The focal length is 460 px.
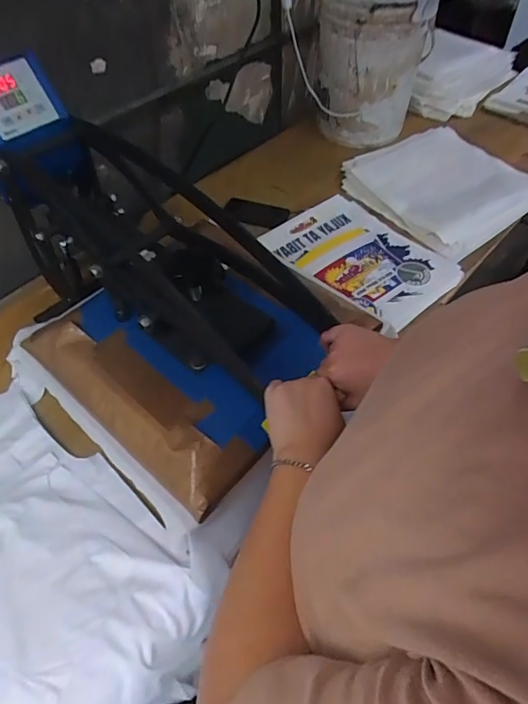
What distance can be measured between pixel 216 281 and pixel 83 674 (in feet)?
1.710

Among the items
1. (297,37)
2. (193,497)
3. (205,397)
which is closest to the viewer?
(193,497)

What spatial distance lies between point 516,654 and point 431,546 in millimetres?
66

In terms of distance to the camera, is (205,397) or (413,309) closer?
(205,397)

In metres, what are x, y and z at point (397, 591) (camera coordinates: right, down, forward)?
(0.060, 0.107, 0.212)

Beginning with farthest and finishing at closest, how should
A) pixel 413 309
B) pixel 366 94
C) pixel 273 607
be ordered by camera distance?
pixel 366 94
pixel 413 309
pixel 273 607

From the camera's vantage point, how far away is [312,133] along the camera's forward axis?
1.461 meters

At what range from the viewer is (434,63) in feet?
4.409

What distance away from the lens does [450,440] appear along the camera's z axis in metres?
0.237

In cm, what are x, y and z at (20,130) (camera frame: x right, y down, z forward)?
(-36.1, -32.9, 67.4)

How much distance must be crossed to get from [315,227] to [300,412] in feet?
2.407

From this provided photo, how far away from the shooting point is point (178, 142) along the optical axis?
1.328m

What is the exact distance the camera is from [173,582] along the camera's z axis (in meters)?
0.640

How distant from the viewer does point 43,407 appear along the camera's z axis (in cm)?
84.8

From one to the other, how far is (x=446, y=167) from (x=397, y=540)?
1.218m

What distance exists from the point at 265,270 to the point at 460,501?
422mm

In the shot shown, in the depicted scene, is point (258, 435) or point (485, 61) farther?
point (485, 61)

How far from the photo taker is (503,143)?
4.304 feet

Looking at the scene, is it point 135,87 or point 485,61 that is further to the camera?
point 485,61

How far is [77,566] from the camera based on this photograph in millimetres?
662

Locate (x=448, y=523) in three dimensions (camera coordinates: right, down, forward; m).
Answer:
(0.083, 0.076, 0.210)

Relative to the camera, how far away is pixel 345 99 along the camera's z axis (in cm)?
125.3

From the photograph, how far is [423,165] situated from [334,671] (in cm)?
126.8
